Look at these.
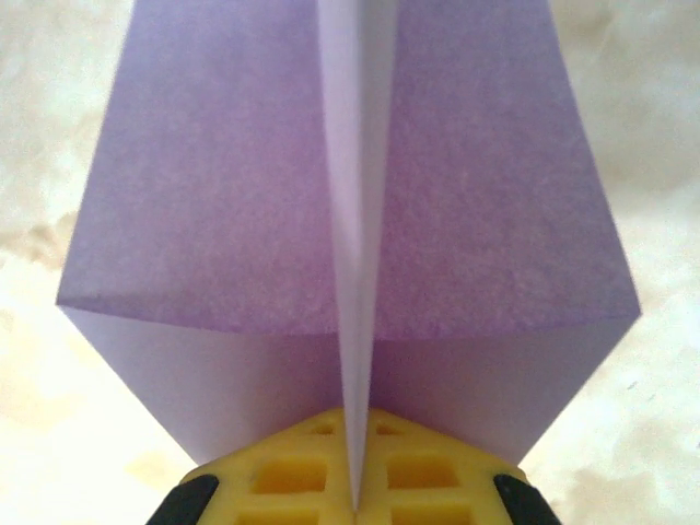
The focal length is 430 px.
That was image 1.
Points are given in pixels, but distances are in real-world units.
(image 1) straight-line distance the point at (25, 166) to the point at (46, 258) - 4.1 cm.
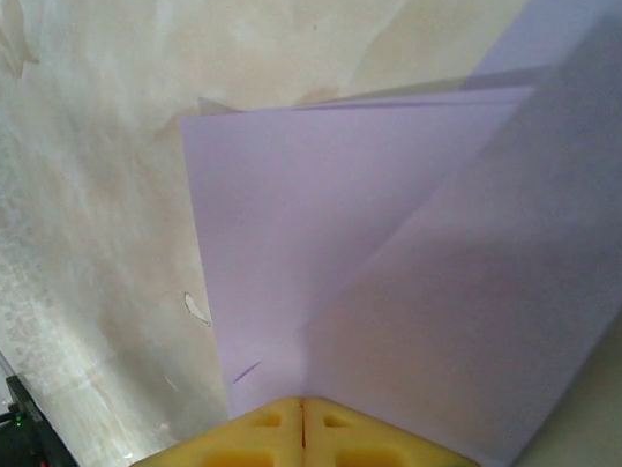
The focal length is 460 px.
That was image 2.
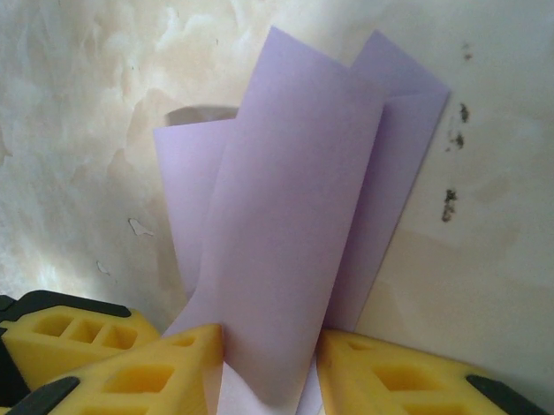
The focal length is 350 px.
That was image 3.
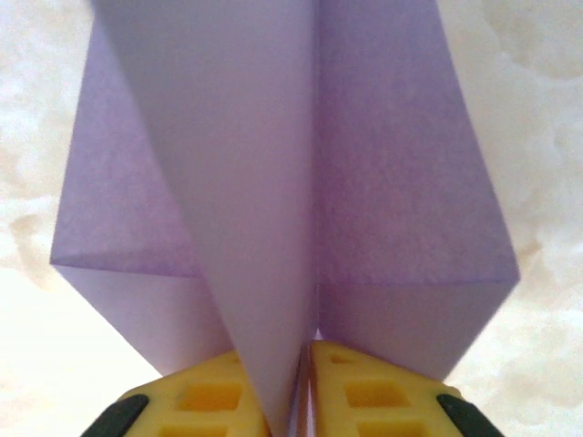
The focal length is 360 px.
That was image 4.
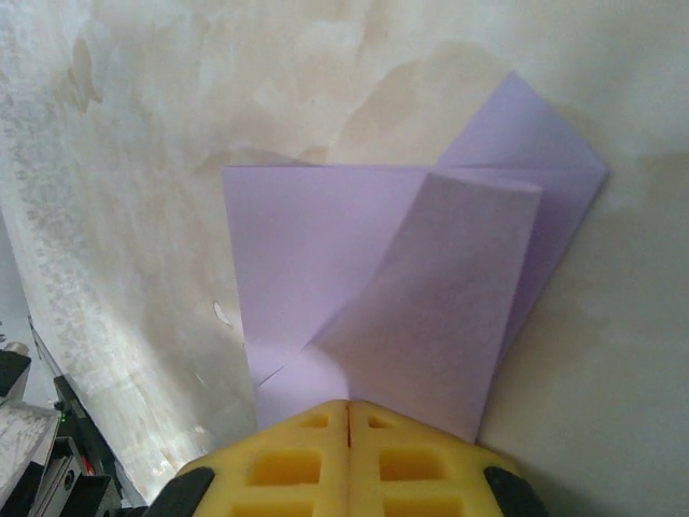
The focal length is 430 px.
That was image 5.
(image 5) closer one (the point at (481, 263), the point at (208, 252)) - The point at (481, 263).
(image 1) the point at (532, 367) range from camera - 7.3 cm.
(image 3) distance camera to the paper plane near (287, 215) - 7.6 cm.
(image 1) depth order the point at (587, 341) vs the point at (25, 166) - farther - The point at (25, 166).
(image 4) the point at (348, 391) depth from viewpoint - 6.9 cm.
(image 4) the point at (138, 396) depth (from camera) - 6.3 cm.
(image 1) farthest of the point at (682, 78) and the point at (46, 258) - The point at (46, 258).
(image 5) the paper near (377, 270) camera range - 7.6 cm.
